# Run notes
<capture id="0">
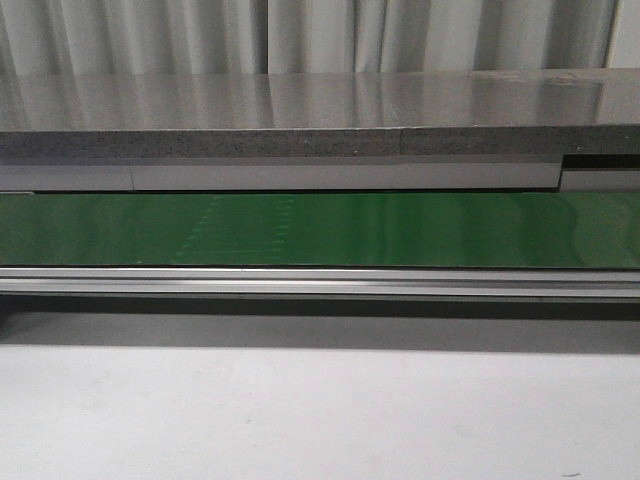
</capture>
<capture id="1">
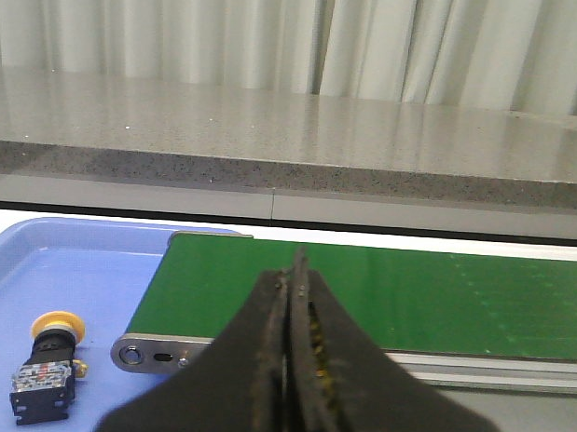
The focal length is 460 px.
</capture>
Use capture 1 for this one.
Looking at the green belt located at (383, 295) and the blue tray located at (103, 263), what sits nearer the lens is the green belt.
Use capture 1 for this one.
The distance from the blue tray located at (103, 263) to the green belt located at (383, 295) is 31 centimeters.
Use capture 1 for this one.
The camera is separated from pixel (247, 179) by 60 centimeters.
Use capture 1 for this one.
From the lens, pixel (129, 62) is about 107 centimeters away.
